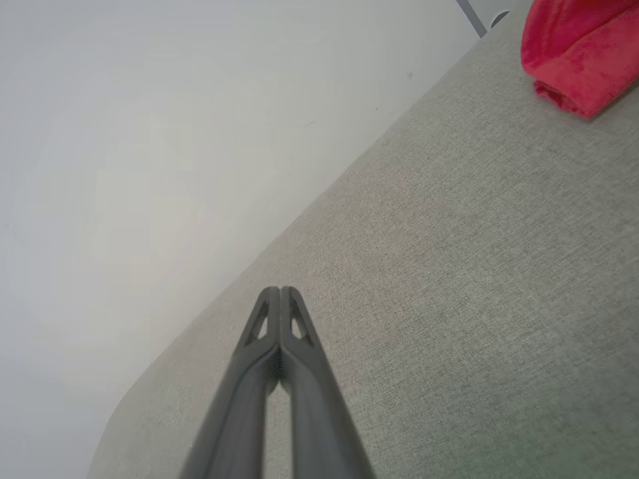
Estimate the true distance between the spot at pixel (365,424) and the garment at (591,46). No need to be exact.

24 centimeters

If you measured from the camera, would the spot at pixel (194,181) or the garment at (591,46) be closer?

the garment at (591,46)

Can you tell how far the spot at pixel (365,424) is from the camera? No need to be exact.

18 centimeters

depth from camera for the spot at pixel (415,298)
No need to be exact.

20 centimeters

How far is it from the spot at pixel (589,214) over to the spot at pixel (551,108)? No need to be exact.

8 centimeters

